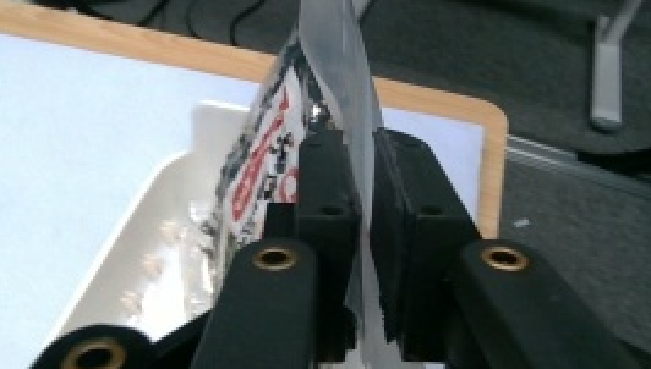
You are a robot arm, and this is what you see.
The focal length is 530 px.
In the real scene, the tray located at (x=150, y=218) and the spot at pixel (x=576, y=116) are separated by 50.4 in, point to point.
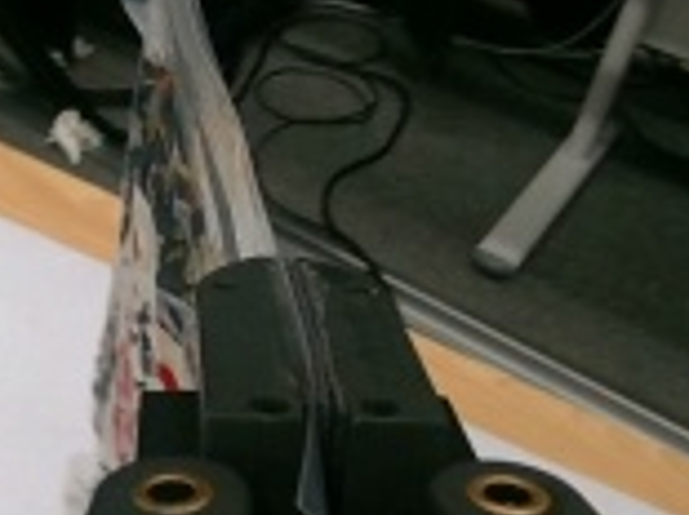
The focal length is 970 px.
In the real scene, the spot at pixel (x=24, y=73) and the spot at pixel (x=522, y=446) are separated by 55.4 in, point to point.
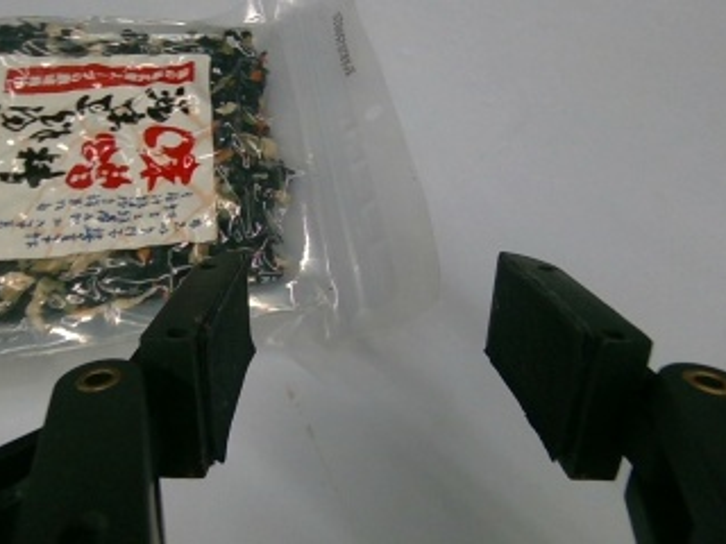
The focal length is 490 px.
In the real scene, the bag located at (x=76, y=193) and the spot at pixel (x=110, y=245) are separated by 1.1 in, point to point.
